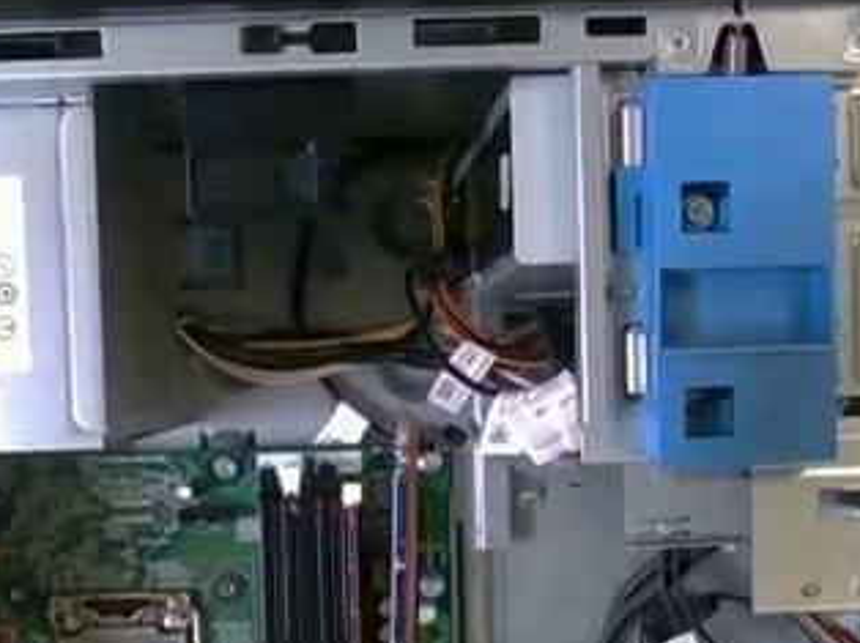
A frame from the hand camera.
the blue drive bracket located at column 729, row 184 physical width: 4 cm
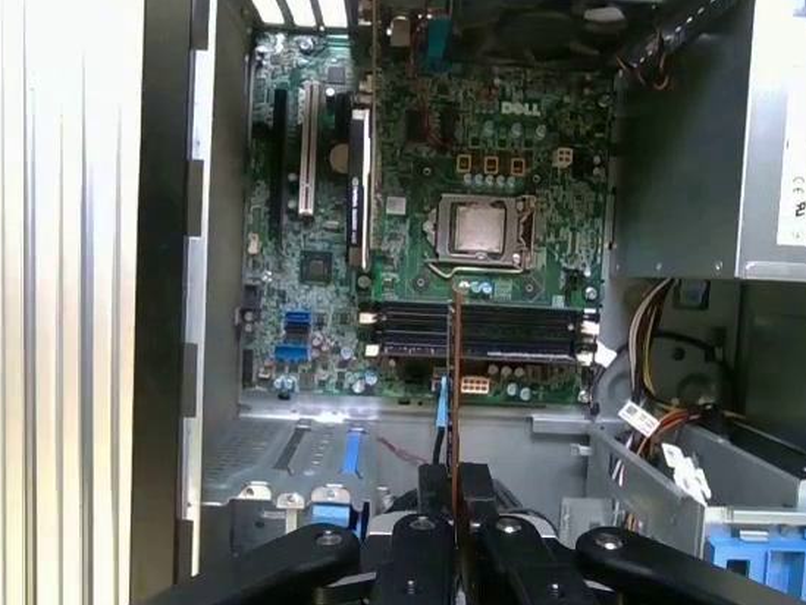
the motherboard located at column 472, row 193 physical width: 24 cm
